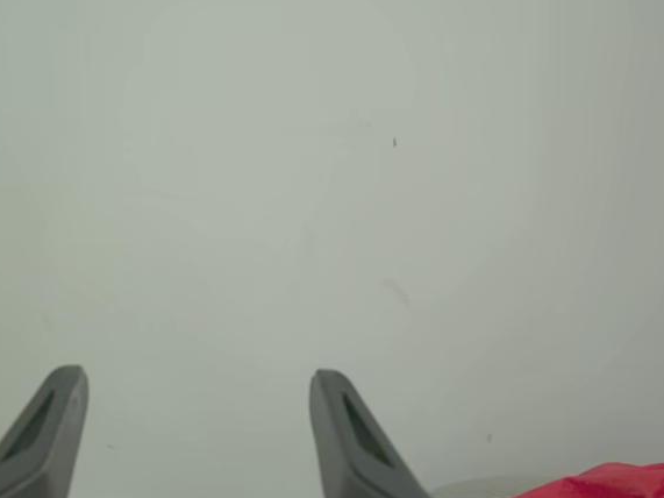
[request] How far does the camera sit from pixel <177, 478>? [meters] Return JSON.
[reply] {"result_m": 0.706}
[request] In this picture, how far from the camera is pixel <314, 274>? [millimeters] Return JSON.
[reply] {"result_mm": 668}
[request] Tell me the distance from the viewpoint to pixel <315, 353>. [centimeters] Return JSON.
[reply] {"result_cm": 68.3}
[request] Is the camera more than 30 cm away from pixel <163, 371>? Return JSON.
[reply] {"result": true}
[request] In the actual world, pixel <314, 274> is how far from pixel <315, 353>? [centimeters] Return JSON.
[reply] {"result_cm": 9.6}
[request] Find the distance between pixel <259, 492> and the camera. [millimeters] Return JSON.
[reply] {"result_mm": 715}
